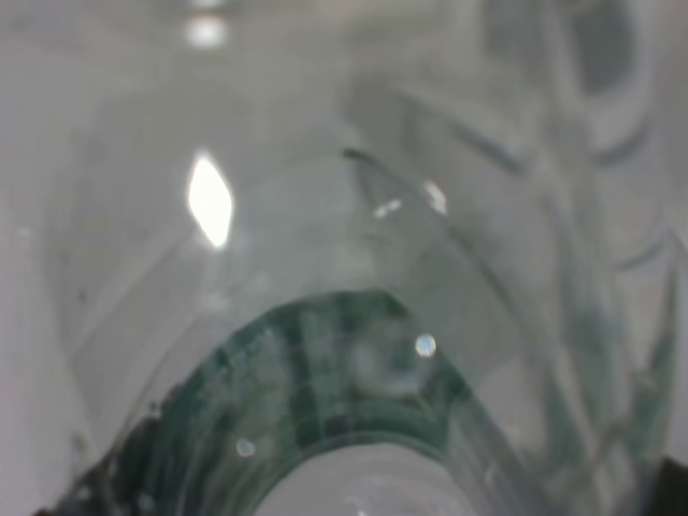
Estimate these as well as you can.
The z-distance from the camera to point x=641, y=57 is 19.9 cm.
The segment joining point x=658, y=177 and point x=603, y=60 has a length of 4.3 cm.
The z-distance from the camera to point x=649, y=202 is 22.5 cm.
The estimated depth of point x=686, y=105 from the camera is 18.7 cm.
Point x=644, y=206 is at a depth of 22.9 cm.
